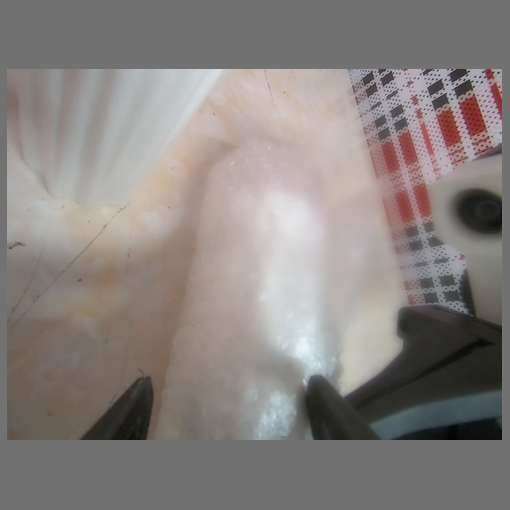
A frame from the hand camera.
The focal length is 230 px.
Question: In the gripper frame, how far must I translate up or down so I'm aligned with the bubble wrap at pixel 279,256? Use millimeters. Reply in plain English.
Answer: It's 37 mm up.

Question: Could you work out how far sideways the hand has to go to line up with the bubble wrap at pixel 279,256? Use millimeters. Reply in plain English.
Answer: Maybe 26 mm right.

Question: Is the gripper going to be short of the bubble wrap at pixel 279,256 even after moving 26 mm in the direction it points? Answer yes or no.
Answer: Yes.

